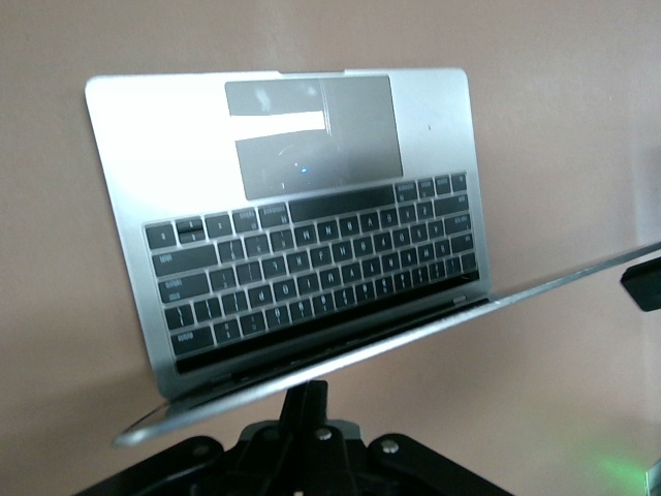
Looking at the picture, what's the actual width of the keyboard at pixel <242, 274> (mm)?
93 millimetres
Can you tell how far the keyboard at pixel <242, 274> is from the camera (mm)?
287 millimetres
